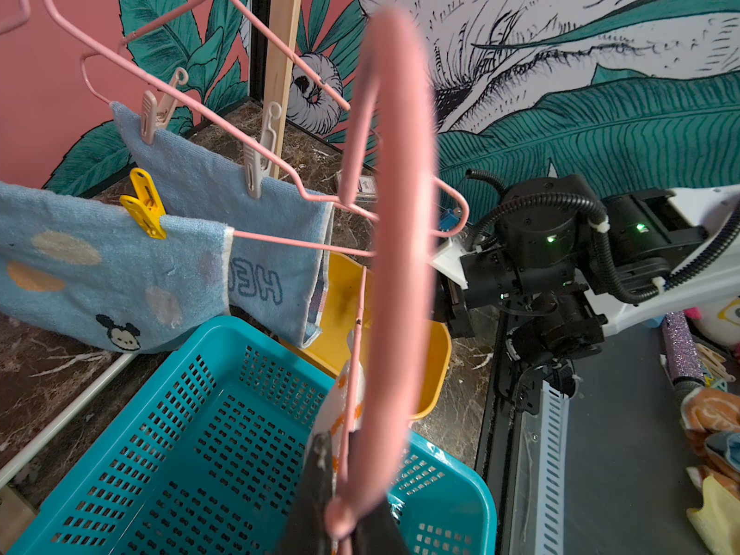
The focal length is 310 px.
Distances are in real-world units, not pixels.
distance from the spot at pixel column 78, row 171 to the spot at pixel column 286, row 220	46 cm
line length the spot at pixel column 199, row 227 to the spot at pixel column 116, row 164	49 cm
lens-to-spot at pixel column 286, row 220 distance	28 cm
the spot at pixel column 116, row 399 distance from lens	34 cm
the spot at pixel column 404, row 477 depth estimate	36 cm
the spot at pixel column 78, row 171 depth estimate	46 cm
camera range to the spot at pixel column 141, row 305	28 cm
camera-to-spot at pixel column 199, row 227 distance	21 cm
